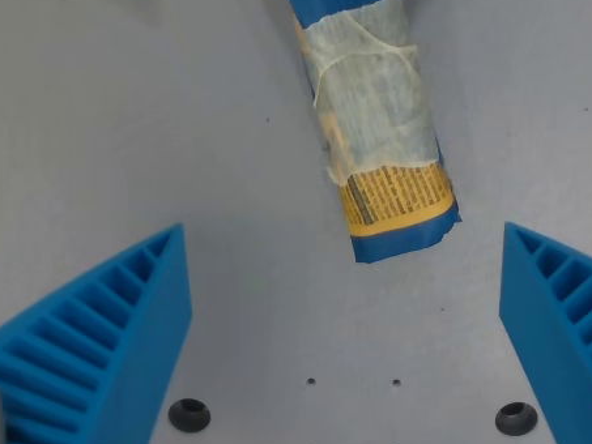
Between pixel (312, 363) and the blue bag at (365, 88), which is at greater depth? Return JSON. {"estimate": "pixel (312, 363)"}
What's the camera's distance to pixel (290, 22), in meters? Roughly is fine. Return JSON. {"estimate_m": 0.28}
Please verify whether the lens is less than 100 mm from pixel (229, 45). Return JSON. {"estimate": false}
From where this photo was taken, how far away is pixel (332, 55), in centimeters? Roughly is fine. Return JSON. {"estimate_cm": 25}
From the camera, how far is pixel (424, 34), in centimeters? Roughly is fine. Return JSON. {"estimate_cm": 27}
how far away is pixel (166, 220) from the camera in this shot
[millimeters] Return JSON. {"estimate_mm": 308}
